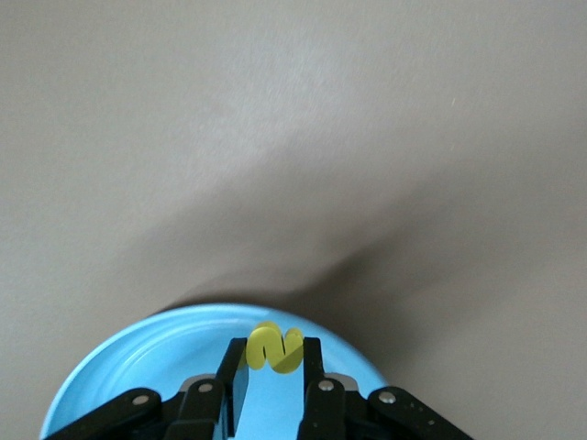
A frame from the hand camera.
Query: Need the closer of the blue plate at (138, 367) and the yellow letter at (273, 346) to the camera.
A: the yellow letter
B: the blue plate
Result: A
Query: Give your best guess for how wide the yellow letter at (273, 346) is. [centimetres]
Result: 2.4 centimeters.
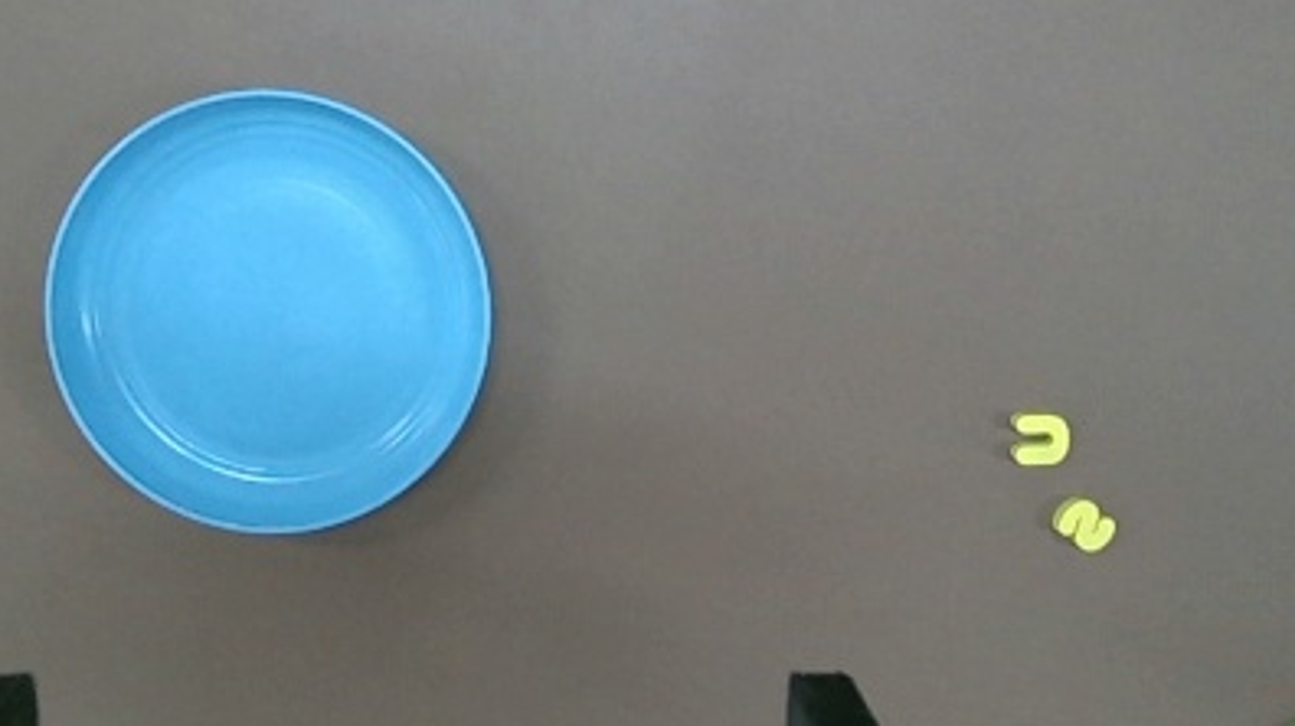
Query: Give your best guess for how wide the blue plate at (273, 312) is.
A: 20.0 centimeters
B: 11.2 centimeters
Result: A
